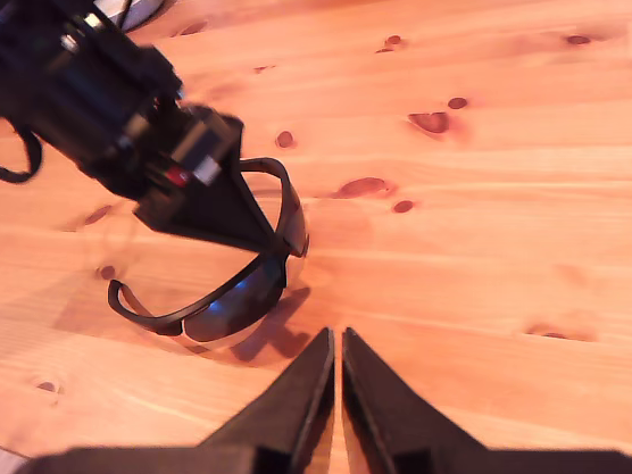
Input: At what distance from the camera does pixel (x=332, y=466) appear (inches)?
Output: 10 inches
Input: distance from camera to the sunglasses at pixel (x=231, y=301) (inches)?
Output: 12 inches
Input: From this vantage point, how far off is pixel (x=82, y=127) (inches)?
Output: 8 inches
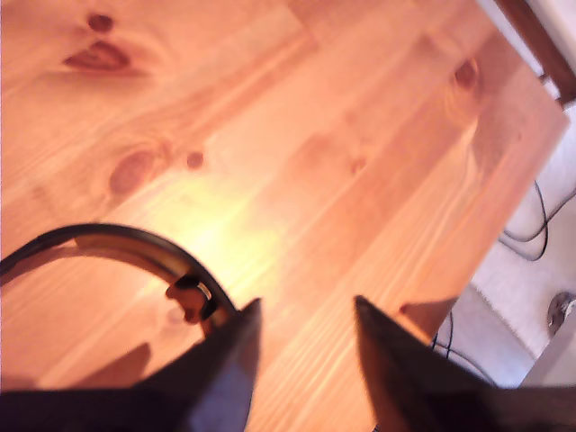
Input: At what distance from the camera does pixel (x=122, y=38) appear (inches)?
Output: 11 inches
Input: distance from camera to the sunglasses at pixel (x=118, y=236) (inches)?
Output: 9 inches
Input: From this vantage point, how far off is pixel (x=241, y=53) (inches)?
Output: 12 inches
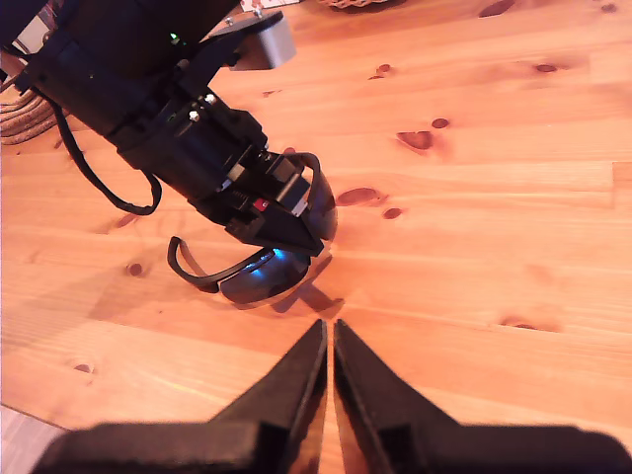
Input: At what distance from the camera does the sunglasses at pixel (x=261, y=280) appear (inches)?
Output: 12 inches
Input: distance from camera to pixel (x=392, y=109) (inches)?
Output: 17 inches
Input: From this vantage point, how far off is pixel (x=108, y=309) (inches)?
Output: 16 inches
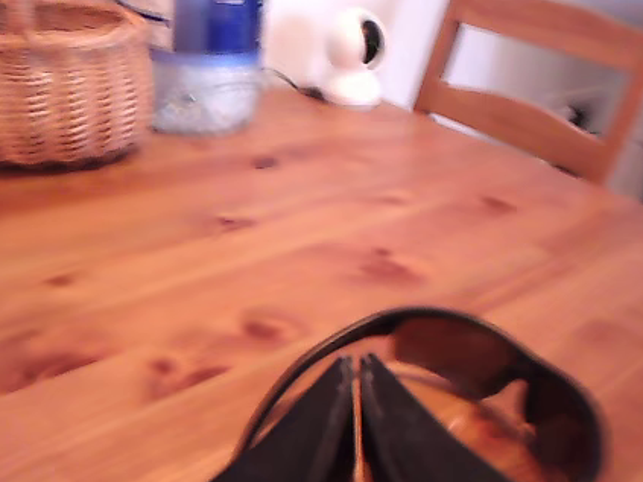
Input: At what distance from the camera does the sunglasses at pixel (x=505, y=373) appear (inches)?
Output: 15 inches
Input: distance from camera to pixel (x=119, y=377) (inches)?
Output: 14 inches
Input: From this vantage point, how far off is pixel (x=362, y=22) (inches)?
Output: 35 inches
